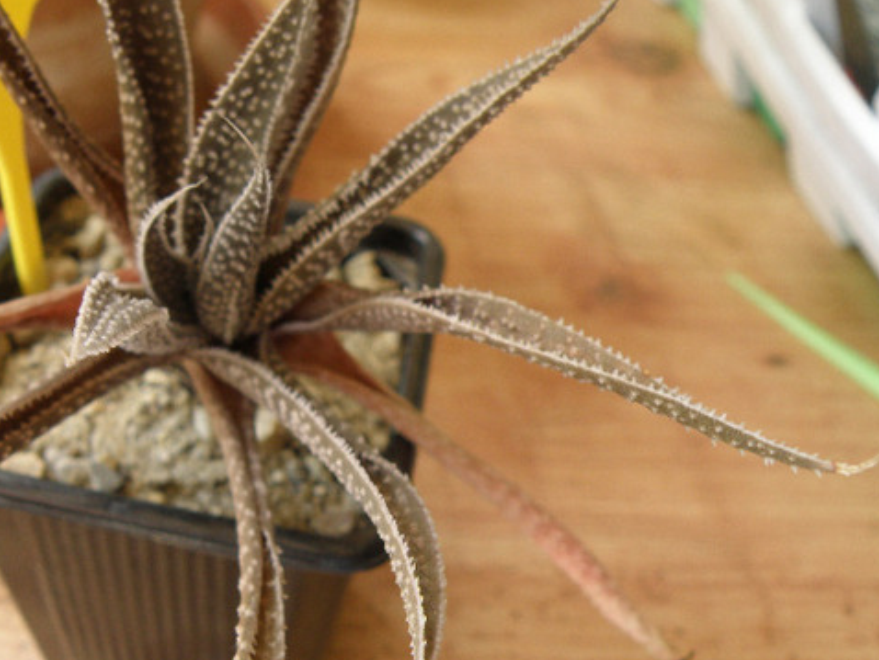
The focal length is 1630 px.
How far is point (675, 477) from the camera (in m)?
0.29
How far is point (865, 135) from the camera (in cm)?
28.3
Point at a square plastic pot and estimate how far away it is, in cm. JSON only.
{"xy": [146, 554], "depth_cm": 23.4}
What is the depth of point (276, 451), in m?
0.25
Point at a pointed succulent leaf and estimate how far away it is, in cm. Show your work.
Position in the image: (550, 355)
Edges: (296, 322), (859, 466)
Size in the image = sqrt((859 - 296)^2 + (466 - 322)^2) = 581 px
Actual size ≈ 7.3 cm
Depth = focal length * actual size / size in the image = 1630 * 7.3 / 581 = 20.5 cm
